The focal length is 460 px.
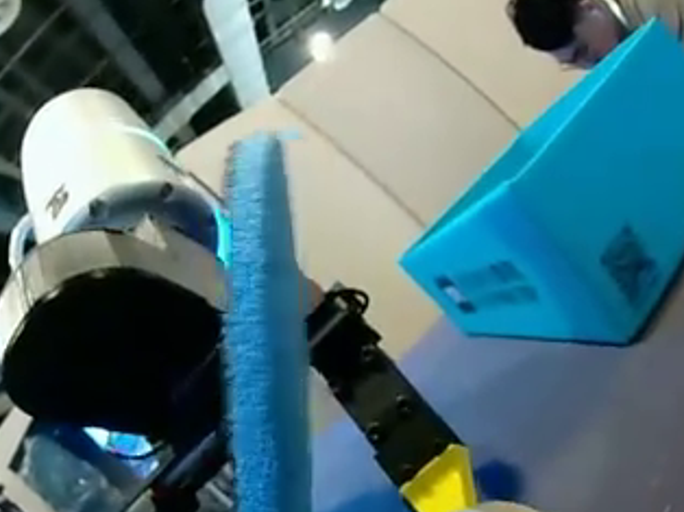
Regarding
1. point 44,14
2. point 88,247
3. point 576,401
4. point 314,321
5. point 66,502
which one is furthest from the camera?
point 44,14

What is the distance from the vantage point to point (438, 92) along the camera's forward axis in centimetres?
232.6

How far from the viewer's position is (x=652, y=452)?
0.182 metres

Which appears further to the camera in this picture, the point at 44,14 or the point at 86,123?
the point at 44,14

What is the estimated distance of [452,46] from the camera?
2.327m

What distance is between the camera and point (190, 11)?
450.8cm

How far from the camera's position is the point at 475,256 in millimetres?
400

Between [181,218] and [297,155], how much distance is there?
1.993 meters

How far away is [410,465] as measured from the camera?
0.389 ft

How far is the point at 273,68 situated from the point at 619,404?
5.984 meters

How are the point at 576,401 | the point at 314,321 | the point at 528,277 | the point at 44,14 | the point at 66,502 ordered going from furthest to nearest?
1. the point at 44,14
2. the point at 66,502
3. the point at 528,277
4. the point at 576,401
5. the point at 314,321

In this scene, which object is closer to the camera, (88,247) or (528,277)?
(88,247)

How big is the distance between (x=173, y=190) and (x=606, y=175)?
0.927 ft

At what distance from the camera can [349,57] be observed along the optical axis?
2327 mm

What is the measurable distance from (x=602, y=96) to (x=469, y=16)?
2395 millimetres

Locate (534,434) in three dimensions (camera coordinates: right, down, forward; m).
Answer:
(0.141, 0.120, 0.290)

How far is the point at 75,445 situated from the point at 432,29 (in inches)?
117.87

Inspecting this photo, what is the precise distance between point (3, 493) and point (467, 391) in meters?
2.984

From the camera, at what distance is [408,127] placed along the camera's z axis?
7.513 ft

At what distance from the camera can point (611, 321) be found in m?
0.285

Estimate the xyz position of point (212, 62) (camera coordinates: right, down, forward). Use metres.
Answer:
(-1.498, -2.467, 5.176)

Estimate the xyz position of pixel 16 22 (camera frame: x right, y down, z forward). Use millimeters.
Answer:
(-2758, -2340, 2995)

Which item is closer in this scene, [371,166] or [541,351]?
[541,351]
